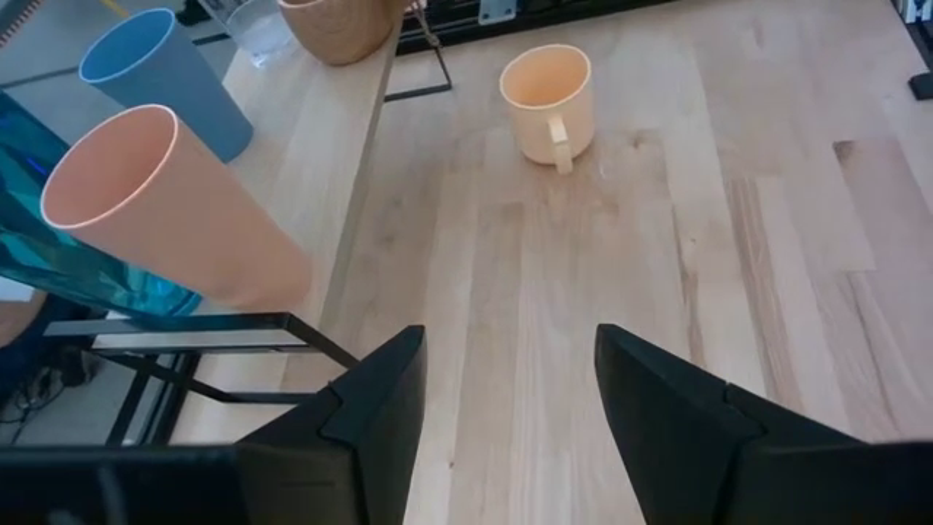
Question: Where does the handle at column 556, row 123 sit laterally compared with the fingertips? Reply in plain English.
Answer: It comes to 66 millimeters to the right.

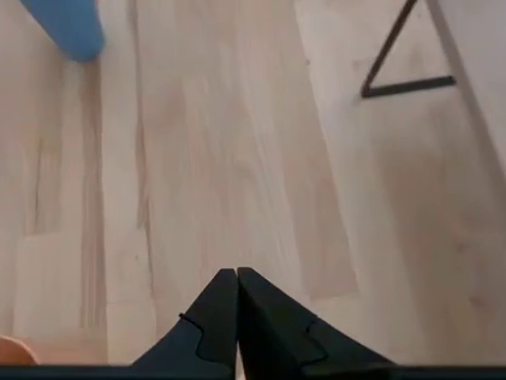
Question: Where does the blue cup at column 65, row 16 sit laterally compared with the fingertips? Reply in plain English.
Answer: It comes to 144 millimeters to the left.

